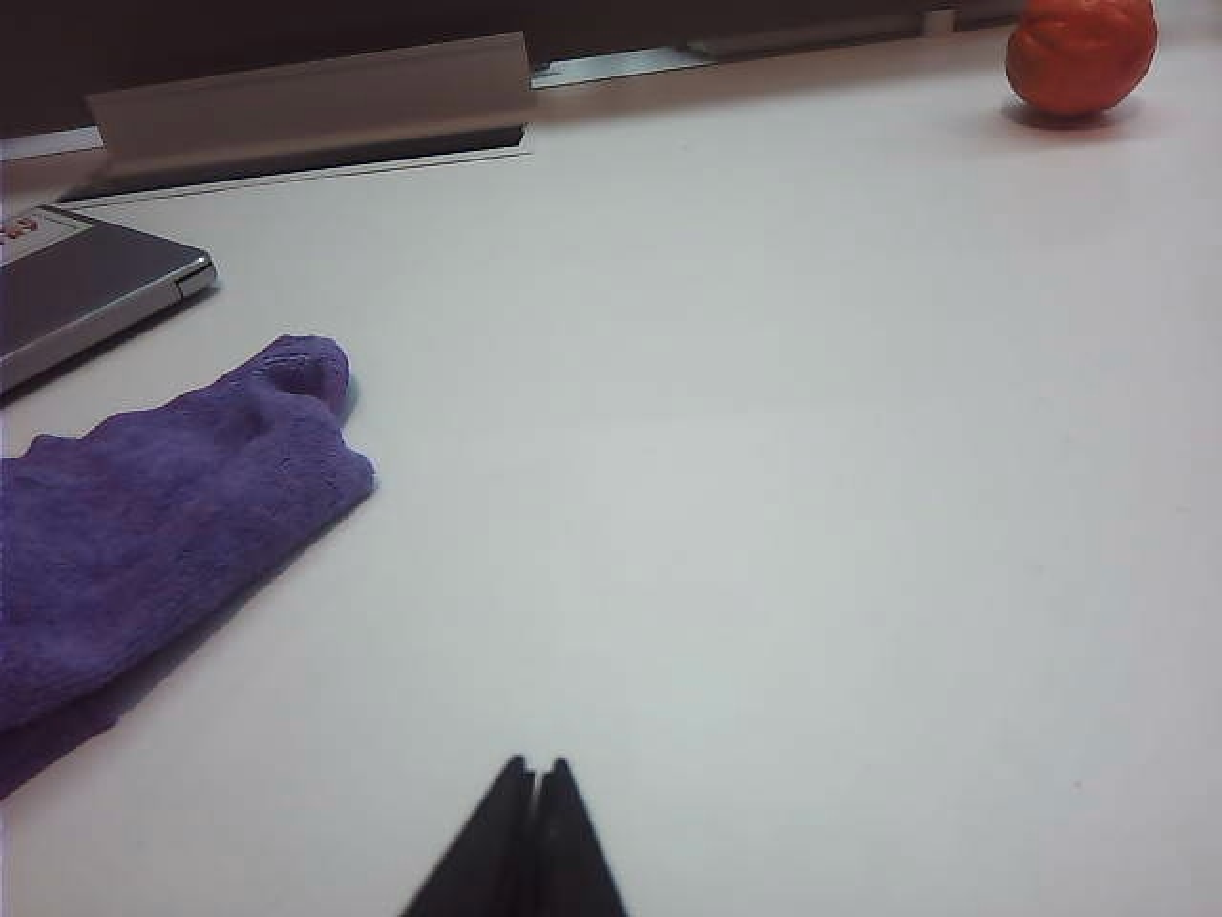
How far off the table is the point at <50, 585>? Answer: Approx. 2.2 centimeters
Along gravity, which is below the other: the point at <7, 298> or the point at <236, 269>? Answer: The point at <236, 269>
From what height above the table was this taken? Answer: Approx. 20.3 centimeters
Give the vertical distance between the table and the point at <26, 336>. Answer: Approx. 2.2 centimeters
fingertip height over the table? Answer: Approx. 11.6 centimeters
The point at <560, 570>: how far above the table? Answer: Approx. 0.0 centimeters
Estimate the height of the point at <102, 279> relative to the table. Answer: Approx. 2.2 centimeters
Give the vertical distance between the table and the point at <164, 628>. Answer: Approx. 1.6 centimeters
